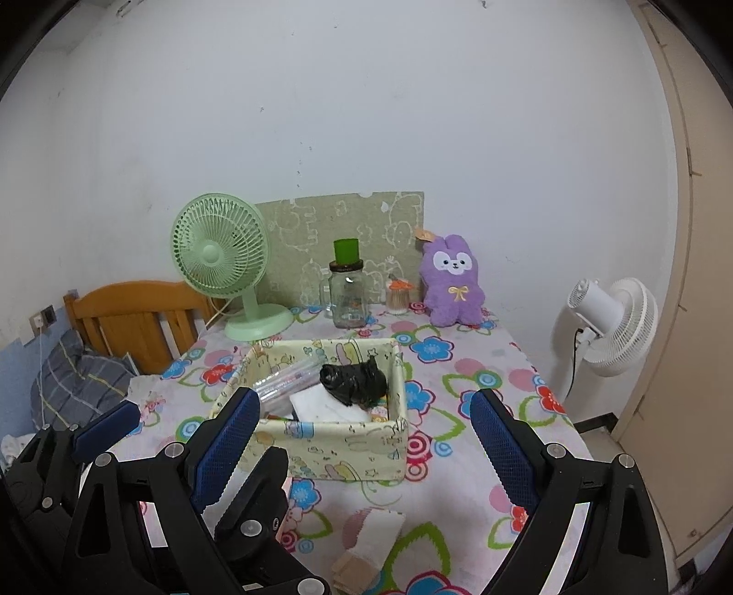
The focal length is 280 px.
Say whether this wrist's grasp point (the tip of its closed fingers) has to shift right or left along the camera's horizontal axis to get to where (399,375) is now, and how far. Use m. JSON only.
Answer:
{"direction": "right", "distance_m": 0.036}

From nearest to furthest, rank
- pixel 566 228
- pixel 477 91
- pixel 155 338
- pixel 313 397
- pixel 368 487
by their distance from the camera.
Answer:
1. pixel 368 487
2. pixel 313 397
3. pixel 477 91
4. pixel 566 228
5. pixel 155 338

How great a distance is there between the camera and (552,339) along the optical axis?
2.502 feet

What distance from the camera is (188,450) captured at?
6.7 cm

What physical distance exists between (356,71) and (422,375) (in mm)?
693

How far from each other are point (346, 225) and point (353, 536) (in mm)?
625

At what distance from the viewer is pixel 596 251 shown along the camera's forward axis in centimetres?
63.8

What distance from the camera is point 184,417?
35.9 cm

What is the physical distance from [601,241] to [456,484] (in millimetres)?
844

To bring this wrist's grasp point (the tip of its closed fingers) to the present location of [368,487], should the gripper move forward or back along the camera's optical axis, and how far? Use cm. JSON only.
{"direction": "forward", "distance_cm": 13.3}

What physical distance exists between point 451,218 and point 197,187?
0.678 metres

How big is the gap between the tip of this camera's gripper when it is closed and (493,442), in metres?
0.063

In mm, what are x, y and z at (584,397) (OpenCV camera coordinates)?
(929, 351, 885)

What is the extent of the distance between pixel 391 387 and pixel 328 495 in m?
0.148

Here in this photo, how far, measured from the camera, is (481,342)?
518 mm

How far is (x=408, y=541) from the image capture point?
0.653 ft

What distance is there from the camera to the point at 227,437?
0.081m

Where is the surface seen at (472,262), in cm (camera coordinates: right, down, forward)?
(24.4, -11.7, 60.0)

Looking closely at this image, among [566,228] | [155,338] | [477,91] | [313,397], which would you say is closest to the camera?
[313,397]

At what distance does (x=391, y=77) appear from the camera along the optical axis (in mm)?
496

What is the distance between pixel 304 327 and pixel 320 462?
1.339 feet

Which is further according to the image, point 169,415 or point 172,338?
point 172,338

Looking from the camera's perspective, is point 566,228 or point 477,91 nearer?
point 477,91

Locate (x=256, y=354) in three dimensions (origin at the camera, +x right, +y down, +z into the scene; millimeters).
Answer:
(-144, 55, 354)

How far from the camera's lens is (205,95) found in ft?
1.632

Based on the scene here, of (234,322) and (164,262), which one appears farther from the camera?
(164,262)

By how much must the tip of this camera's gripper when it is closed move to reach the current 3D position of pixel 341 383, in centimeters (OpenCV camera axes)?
(-2.5, 3.6, 15.7)
